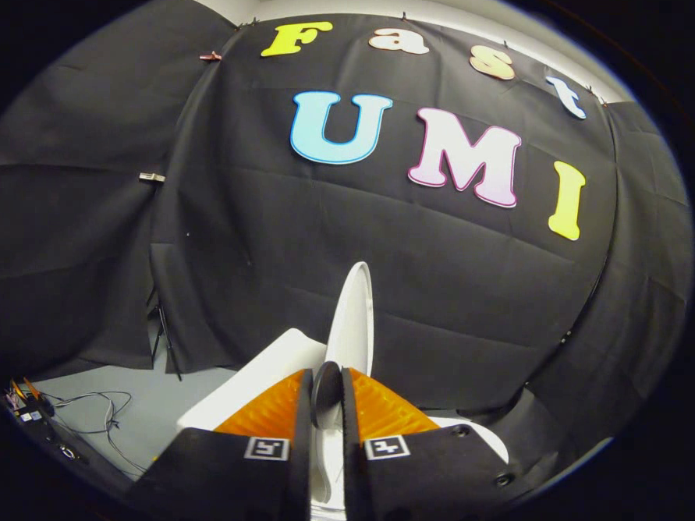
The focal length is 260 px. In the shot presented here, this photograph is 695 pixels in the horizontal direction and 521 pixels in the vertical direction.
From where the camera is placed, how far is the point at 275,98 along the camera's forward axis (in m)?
0.74

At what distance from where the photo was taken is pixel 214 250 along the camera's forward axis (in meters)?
0.89

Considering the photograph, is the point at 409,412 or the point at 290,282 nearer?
the point at 409,412

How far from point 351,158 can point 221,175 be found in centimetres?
48.7

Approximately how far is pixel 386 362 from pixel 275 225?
2.081 feet

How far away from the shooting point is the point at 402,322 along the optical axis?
755 mm

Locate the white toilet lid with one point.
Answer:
[352, 317]

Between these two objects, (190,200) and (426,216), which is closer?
(426,216)

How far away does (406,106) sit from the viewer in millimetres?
670

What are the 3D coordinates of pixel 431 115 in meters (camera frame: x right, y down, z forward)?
(0.275, -0.524, 0.657)

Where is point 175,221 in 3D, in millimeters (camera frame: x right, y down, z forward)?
(-714, -192, 884)

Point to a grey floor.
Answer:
(151, 405)

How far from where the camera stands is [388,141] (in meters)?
0.70

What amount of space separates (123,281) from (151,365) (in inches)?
22.81

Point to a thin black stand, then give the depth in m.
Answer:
[163, 327], 0.979 m

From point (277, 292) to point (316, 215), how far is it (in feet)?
1.06

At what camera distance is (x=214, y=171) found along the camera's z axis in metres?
0.82

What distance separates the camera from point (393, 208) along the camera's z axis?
2.364 ft

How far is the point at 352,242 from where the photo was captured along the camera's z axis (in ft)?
2.48
